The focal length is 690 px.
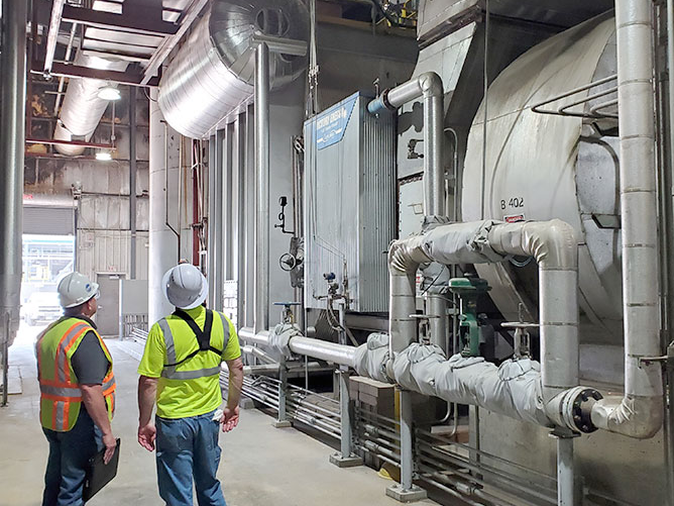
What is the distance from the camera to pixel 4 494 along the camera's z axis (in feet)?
15.9

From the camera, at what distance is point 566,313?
11.3 feet

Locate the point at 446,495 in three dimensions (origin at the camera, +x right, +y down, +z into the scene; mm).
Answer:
(772, 1713, 4867)

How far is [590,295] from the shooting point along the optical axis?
13.9 feet

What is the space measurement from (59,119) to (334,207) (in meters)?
10.0

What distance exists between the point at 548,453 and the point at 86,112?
11.0 meters

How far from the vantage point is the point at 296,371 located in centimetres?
755

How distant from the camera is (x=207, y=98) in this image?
28.6 feet

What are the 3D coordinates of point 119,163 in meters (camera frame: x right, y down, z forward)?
(-5.79, -2.39, 18.12)

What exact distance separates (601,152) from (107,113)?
16140mm

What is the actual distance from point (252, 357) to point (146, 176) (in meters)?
11.2

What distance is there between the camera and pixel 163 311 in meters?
11.6

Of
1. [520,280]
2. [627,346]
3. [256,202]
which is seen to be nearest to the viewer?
[627,346]

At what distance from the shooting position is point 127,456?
5857 mm

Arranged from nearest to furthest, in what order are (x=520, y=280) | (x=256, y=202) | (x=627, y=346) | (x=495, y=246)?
(x=627, y=346)
(x=495, y=246)
(x=520, y=280)
(x=256, y=202)

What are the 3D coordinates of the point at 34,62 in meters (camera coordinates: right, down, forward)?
(-4.53, -2.86, 10.18)

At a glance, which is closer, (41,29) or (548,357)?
(548,357)

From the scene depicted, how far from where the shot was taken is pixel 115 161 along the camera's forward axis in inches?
711

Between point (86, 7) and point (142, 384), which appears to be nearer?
point (142, 384)

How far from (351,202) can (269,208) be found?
5.49 ft

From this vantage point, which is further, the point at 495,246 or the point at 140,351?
the point at 140,351

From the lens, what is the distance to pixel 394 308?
15.8 feet

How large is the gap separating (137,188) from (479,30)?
14.4 m
